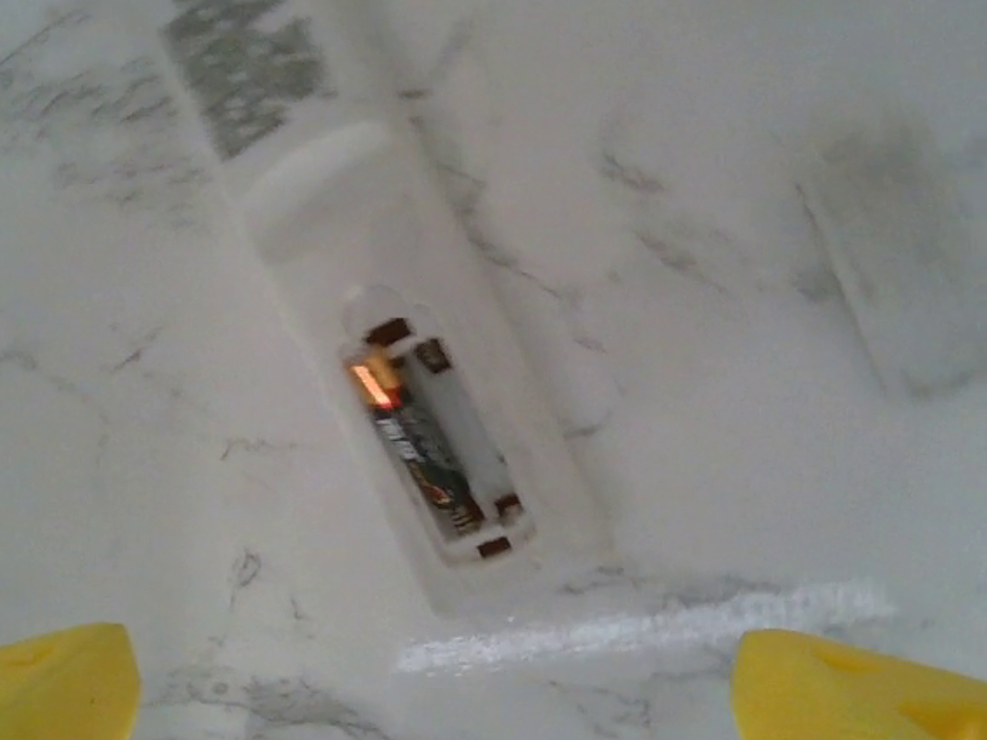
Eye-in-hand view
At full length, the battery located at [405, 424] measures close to 2 inches.
